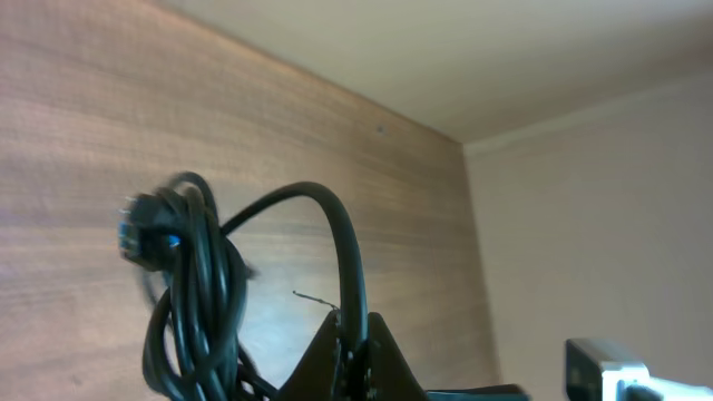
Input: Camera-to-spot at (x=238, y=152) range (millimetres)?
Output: 406
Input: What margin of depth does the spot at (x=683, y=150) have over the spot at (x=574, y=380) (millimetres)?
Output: 407
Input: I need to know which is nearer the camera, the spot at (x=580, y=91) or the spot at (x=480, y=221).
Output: spot at (x=580, y=91)
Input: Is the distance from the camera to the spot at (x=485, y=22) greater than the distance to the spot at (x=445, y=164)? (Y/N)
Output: N.
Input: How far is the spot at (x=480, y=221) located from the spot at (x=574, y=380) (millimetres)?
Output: 658
